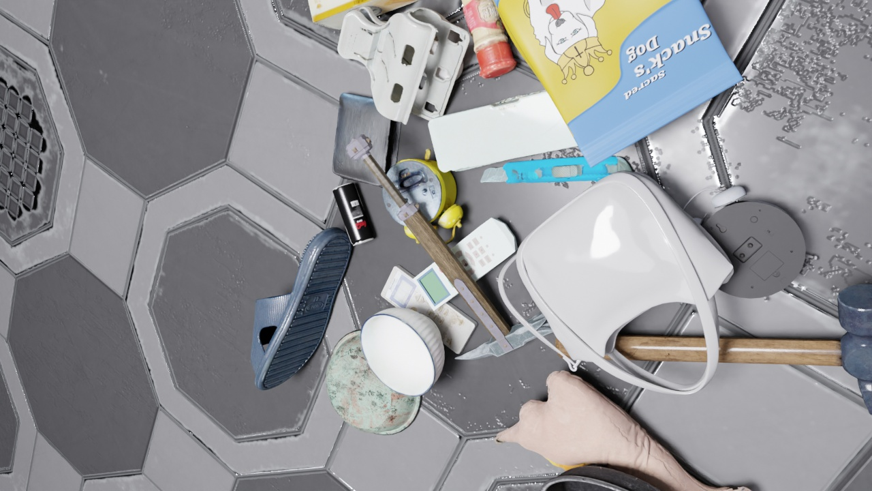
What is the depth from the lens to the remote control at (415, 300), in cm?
82.2
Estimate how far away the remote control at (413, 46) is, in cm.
76.4
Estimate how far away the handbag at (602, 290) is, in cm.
64.4
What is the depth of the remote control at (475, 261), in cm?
77.4
